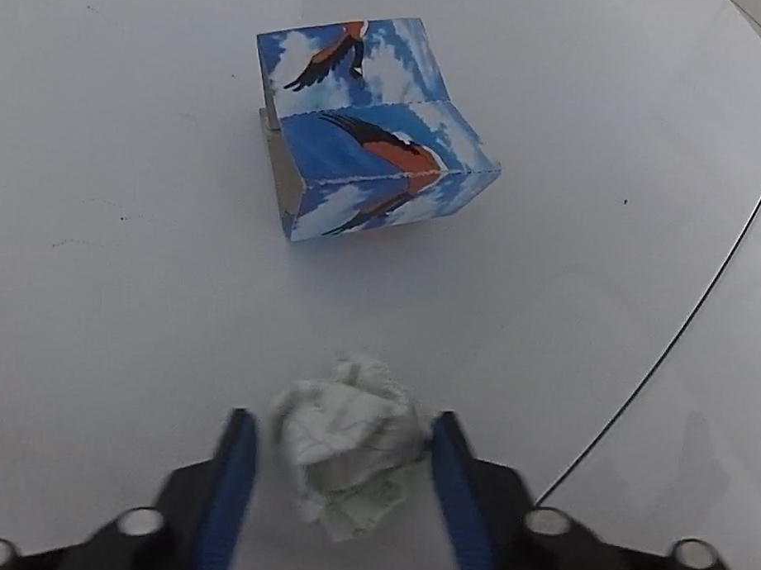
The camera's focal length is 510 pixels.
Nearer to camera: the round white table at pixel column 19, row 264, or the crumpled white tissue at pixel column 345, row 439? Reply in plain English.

Comparing the round white table at pixel column 19, row 264 and the crumpled white tissue at pixel column 345, row 439, the smaller distance from the camera belongs to the crumpled white tissue.

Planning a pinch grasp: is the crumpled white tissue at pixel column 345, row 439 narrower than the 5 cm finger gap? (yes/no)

yes

